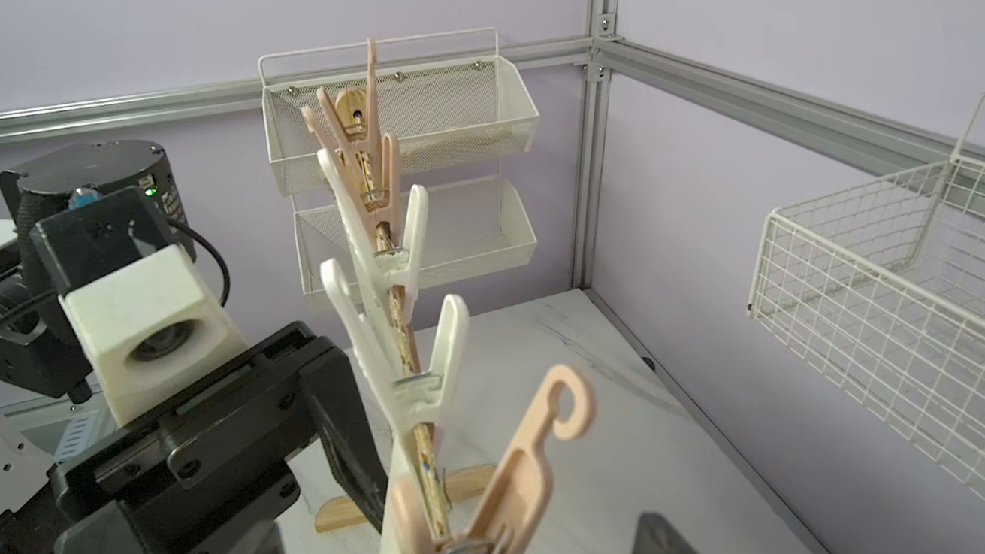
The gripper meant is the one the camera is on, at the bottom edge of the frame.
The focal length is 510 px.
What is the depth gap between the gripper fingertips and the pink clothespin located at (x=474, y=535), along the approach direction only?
16 millimetres
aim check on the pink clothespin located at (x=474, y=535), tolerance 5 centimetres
yep
